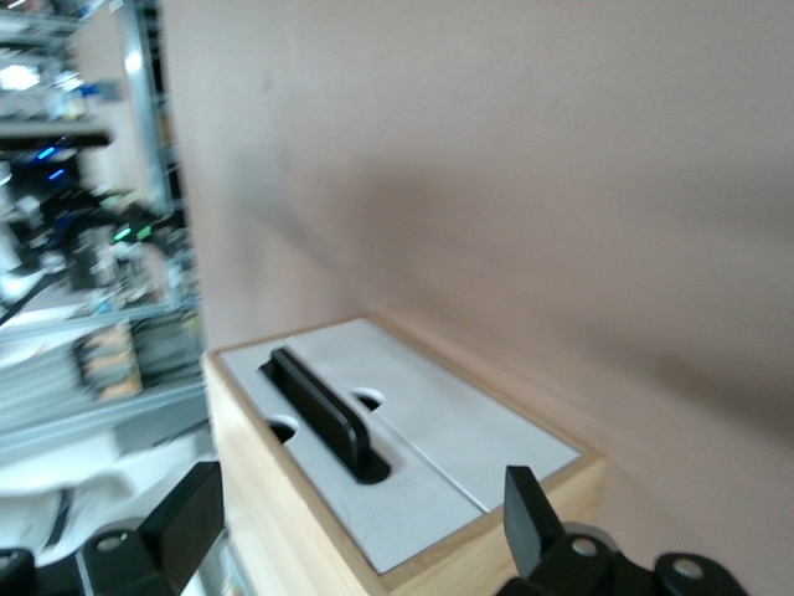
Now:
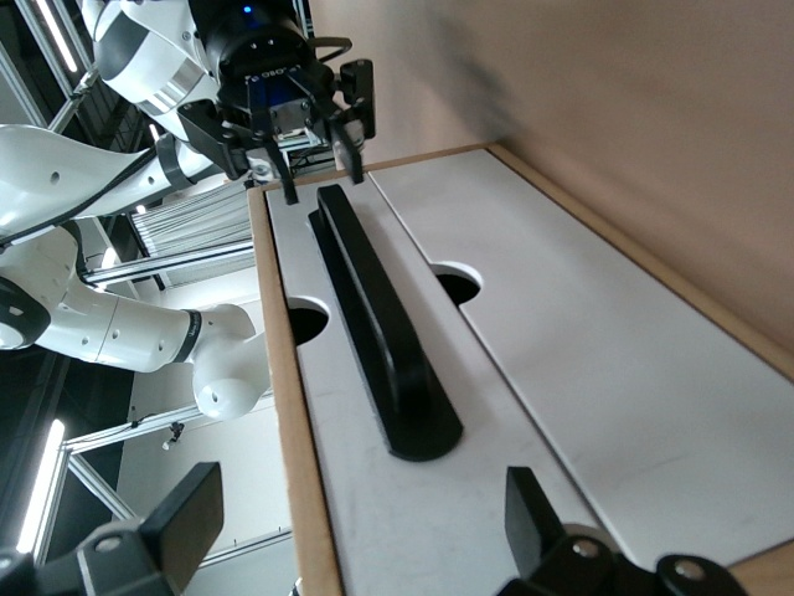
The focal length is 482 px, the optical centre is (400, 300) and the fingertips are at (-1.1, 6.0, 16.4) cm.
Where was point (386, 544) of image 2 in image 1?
[367, 519]
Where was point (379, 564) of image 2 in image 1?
[366, 527]
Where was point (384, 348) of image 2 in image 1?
[349, 428]
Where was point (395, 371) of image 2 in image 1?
[356, 440]
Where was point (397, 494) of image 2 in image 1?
[365, 499]
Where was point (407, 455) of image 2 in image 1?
[366, 482]
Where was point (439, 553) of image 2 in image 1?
[393, 517]
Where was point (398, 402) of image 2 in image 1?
[357, 458]
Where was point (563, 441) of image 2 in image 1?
[441, 464]
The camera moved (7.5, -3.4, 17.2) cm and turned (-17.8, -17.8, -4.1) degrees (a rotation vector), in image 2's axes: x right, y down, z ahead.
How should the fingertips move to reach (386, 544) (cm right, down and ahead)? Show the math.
Match in image 1: (367, 519)
Lens distortion: small
Corrected for the turn = (367, 519) rotated by (17.8, 17.8, 4.1) degrees = (507, 361)
Disparity in y = 361 - 544 = -183 px
Pixels from centre = 361 - 300 = 61 px
Depth = (focal length × move down - pixels from centre × move ahead) / disparity = (482 × (-3.4) - 61 × 17.2) / (-183) = (-1638.8 - 1049.2) / (-183) = -2688 / (-183) = 14.7 cm
Right of the camera = (x - centre x) × depth / focal length = (386 - 400) × 14.7 / 482 = -0.4 cm
Down from the camera = (y - centre y) × depth / focal length = (544 - 300) × 14.7 / 482 = 7.4 cm
Offset = (right, down, depth) - fingertips = (-0.4, 7.4, 14.7) - (-1.1, 6.0, 16.4) = (0.7, 1.4, -1.7) cm
Would closing now pinch that exact spot? maybe
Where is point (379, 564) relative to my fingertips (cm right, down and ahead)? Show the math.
Match in image 1: (366, 527)
Lens distortion: small
Corrected for the turn = (366, 527) rotated by (17.8, 17.8, 4.1) degrees = (505, 367)
Disparity in y = 367 - 564 = -197 px
Pixels from centre = 367 - 300 = 67 px
Depth = (focal length × move down - pixels from centre × move ahead) / disparity = (482 × (-3.4) - 67 × 17.2) / (-197) = (-1638.8 - 1152.4) / (-197) = -2791.2 / (-197) = 14.2 cm
Right of the camera = (x - centre x) × depth / focal length = (379 - 400) × 14.2 / 482 = -0.6 cm
Down from the camera = (y - centre y) × depth / focal length = (564 - 300) × 14.2 / 482 = 7.8 cm
Offset = (right, down, depth) - fingertips = (-0.6, 7.8, 14.2) - (-1.1, 6.0, 16.4) = (0.5, 1.8, -2.2) cm
Would closing now pinch that exact spot? maybe
